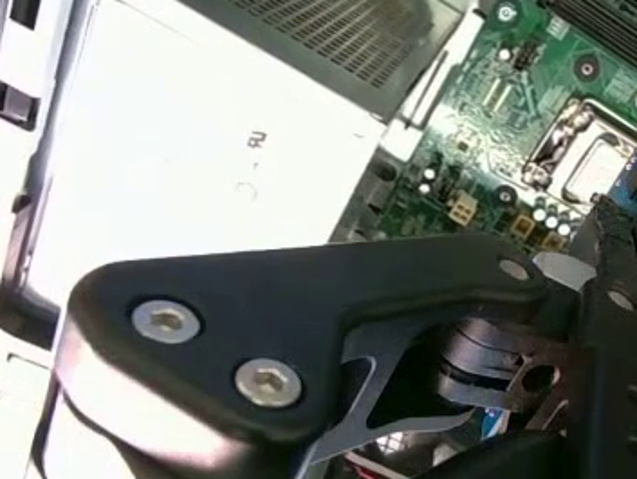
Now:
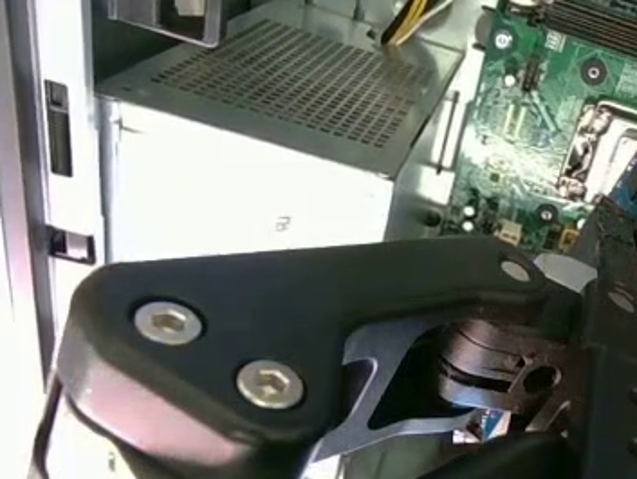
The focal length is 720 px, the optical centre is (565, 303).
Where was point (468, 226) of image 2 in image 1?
[424, 189]
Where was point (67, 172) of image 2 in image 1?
[28, 23]
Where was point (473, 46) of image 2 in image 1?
[474, 10]
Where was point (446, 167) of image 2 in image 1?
[416, 124]
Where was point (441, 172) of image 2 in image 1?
[409, 128]
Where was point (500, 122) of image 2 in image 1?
[483, 93]
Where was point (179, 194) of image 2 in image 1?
[150, 80]
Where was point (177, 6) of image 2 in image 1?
out of view
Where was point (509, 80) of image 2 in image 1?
[504, 54]
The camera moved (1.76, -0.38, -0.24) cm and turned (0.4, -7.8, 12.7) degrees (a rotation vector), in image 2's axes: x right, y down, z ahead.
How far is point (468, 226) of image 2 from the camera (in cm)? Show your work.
Match in image 1: (424, 189)
Lens distortion: small
Without the rotation = (424, 189) rotated by (-0.4, 7.8, -12.7) degrees = (503, 219)
Parallax in x = 503 - 468 = 35 px
Pixels from centre = 503 - 565 = -62 px
Depth = (focal length * move right - pixels from centre * move ahead) / parallax = (720 * 1.76 - (-62) * (-0.24)) / 35 = (1267.2 - 14.88) / 35 = 1252.32 / 35 = 35.8 cm
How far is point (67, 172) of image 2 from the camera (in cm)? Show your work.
Match in image 1: (28, 23)
Lens distortion: too large to triangulate
Estimated depth: about 19.4 cm
